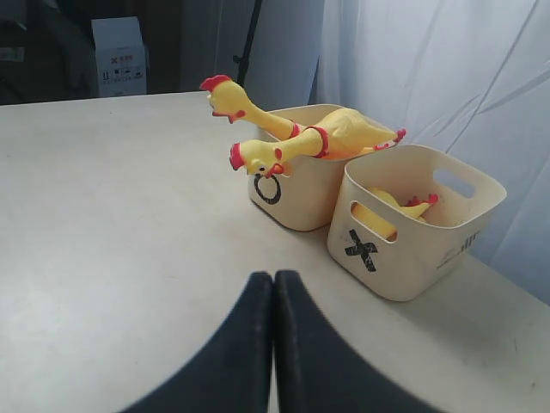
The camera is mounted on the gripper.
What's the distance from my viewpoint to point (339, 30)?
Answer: around 1079 mm
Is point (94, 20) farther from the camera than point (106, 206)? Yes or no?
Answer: yes
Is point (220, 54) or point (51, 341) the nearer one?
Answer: point (51, 341)
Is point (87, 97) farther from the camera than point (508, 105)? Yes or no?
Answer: yes
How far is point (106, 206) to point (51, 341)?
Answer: around 249 mm
